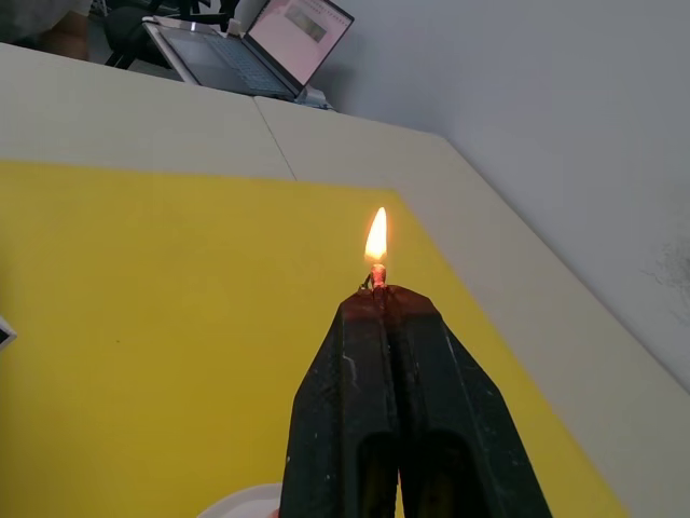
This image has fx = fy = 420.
[request] Tell me the distance from the viewpoint to the burning match at x=380, y=276. Measure in centimeters. Use a full sentence.
[reply] The burning match at x=380, y=276 lies at roughly 10.3 centimeters from the camera.
[request] Estimate how far the point at x=429, y=409 lies from the burning match at x=380, y=276 in the physical scene. Measure in centimeters. Use a full sentence.
[reply] The 3D distance between the burning match at x=380, y=276 and the point at x=429, y=409 comes to 4.5 centimeters.
[request] How do the point at x=63, y=26 and the point at x=367, y=339 compare, which is closer to the camera? Use a full sentence.
[reply] Looking at the point at x=63, y=26 and the point at x=367, y=339, what sits nearer the lens is the point at x=367, y=339.
[request] Would you say the point at x=507, y=435 is behind the point at x=571, y=288, depth-wise, from the camera's view?
[reply] No.
